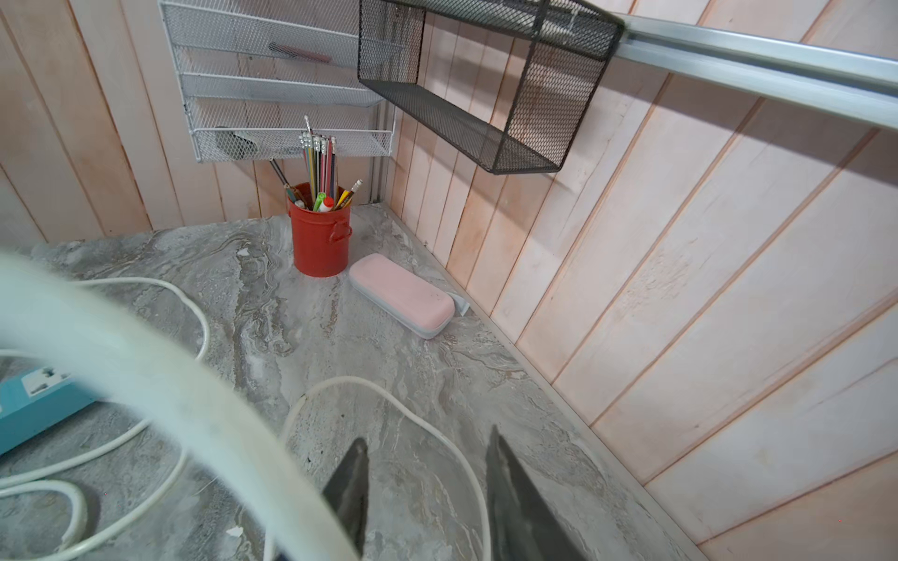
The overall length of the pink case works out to 0.17 m.
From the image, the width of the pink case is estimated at 0.07 m.
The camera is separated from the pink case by 0.47 m.
